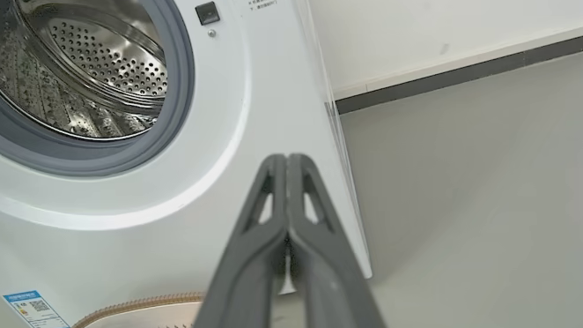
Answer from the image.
What is the direct line distance between the surface at (283, 8) and the surface at (536, 31)? [millimetres] Answer in JSON.

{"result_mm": 883}

What is the direct line distance between the surface at (428, 114) and the surface at (555, 85)? [millimetres] Answer in JSON.

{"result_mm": 292}

What is the direct line distance between the surface at (11, 54) and the surface at (400, 303)? [millimetres] Answer in JSON.

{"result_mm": 764}

Can you tell how far the surface at (11, 54) is from the camera? [millimetres] Answer in JSON.

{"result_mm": 722}

What's the range from the camera to the surface at (428, 114)? [millimetres] Answer in JSON.

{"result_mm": 1083}

Work out how far the surface at (10, 117) is from the camera's viewpoint. [millimetres] Answer in JSON.

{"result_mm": 607}

